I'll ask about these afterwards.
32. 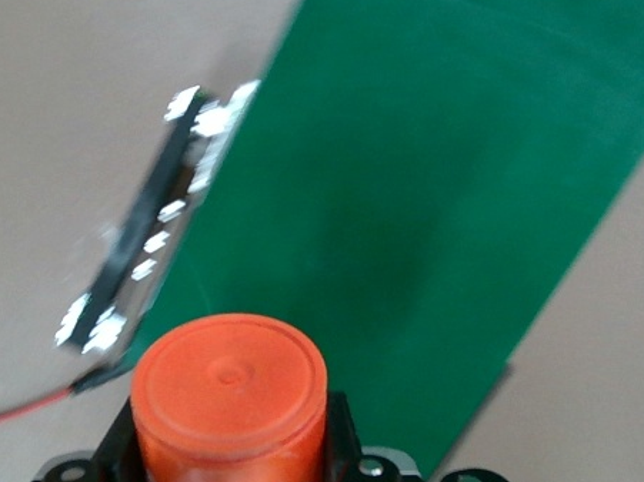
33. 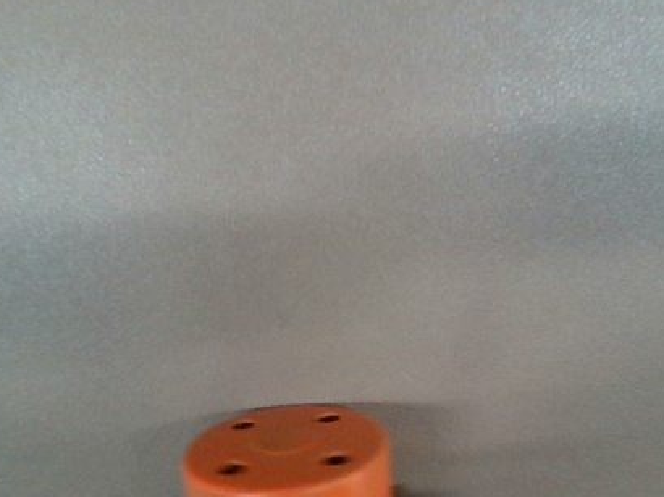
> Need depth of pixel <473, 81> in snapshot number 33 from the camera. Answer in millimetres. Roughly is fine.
Approximately 143 millimeters
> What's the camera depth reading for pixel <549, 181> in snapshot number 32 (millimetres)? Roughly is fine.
Approximately 223 millimeters
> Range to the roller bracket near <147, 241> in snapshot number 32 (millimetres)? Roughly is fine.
Approximately 230 millimeters
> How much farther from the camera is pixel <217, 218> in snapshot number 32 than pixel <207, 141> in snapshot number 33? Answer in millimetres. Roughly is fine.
71 millimeters
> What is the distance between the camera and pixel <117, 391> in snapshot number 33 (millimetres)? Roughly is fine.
Approximately 154 millimeters
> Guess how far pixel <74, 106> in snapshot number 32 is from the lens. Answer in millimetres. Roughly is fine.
Approximately 264 millimeters
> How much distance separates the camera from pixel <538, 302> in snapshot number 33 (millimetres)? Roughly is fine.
Approximately 149 millimeters
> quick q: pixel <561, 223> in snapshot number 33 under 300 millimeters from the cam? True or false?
True
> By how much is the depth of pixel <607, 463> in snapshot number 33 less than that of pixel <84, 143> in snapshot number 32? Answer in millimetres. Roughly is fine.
116 millimeters
